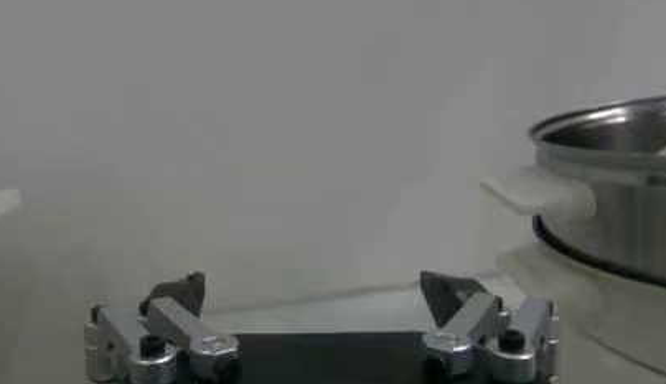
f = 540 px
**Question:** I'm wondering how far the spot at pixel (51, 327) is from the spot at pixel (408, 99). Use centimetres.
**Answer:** 56.7 cm

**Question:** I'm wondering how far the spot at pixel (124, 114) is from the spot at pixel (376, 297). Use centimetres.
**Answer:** 39.4 cm

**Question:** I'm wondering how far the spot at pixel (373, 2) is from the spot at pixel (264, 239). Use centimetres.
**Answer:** 32.8 cm

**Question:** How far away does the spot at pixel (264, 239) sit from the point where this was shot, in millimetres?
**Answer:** 709 mm

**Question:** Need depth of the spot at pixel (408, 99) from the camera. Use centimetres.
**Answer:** 67.7 cm

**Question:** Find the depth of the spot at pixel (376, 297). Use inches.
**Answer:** 27.5 in

